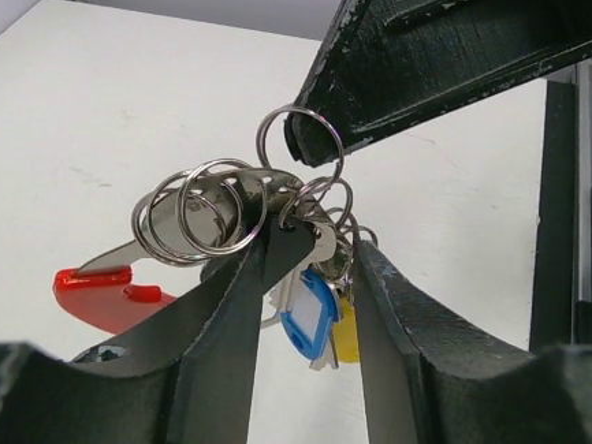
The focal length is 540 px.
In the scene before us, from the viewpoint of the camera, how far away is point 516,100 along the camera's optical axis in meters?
0.580

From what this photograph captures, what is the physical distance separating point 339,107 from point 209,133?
0.460 metres

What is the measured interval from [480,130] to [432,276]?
190mm

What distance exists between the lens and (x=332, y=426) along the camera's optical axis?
390 mm

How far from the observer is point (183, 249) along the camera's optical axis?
142 mm

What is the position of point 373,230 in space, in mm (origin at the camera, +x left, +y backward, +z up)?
(-71, -487, -7)

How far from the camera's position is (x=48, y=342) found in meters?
0.439

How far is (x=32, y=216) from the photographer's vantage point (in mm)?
515

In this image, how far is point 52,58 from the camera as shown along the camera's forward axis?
2.164 ft

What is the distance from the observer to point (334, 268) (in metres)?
0.163

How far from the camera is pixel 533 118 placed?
1.846ft

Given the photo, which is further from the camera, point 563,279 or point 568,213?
point 568,213

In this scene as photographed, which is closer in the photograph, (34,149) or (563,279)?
(563,279)

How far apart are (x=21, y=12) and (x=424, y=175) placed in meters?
0.589

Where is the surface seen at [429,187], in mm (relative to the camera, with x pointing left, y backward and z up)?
(-129, -514, 33)

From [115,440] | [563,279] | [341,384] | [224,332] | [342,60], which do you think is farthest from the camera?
[563,279]

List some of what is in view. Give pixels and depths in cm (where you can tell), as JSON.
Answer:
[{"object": "table", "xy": [36, 127], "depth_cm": 58.7}, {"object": "keyring", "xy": [259, 141]}, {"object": "keys", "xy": [312, 316]}]

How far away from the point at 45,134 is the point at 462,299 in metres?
0.459
